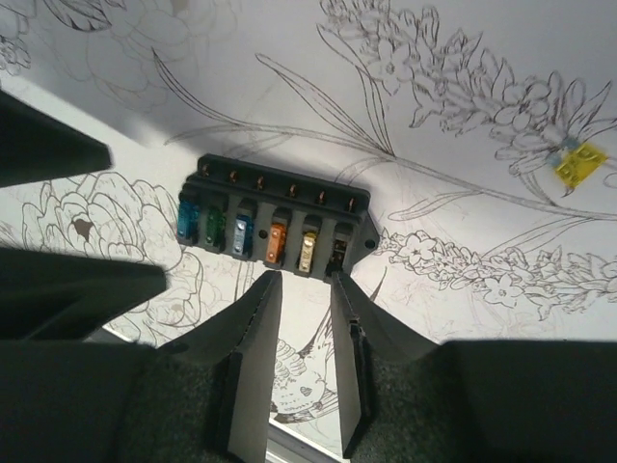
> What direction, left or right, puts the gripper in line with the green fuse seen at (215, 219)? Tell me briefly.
Left, no doubt.
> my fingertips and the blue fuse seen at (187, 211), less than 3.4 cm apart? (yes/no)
no
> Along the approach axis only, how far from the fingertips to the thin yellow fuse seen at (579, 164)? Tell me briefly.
Approx. 5.2 cm.
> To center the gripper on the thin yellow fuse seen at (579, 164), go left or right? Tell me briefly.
Hmm, right.
